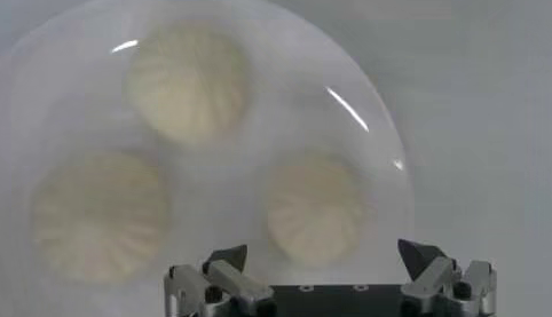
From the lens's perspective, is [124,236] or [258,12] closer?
[124,236]

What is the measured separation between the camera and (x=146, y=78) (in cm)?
28.6

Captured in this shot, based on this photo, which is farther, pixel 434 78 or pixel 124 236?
pixel 434 78

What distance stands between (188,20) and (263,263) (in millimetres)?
197

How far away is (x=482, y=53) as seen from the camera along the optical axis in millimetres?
401

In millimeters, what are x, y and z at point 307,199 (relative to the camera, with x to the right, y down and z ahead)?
(27, 34, 314)

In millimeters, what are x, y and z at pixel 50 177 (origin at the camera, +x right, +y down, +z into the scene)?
(-149, 13, 262)

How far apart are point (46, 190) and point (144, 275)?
86mm

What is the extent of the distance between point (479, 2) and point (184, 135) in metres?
0.36

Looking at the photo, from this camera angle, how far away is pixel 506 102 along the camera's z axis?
404 millimetres

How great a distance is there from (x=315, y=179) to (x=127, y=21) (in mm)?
185

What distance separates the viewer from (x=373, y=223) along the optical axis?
0.33m

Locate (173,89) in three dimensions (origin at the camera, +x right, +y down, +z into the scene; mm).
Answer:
(-76, -52, 292)

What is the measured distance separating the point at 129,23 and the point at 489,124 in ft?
1.19

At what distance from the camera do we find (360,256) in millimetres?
320

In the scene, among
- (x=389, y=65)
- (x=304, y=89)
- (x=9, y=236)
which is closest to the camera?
(x=9, y=236)

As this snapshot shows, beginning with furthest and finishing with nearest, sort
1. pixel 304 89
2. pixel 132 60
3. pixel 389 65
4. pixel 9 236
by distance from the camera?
1. pixel 389 65
2. pixel 304 89
3. pixel 132 60
4. pixel 9 236

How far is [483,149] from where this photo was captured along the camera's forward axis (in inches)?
15.26

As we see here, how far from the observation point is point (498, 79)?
404mm

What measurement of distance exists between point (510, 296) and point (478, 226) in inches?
3.43

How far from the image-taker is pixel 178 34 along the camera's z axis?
292 mm

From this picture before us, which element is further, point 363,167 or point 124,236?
point 363,167

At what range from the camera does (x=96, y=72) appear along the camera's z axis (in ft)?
0.90
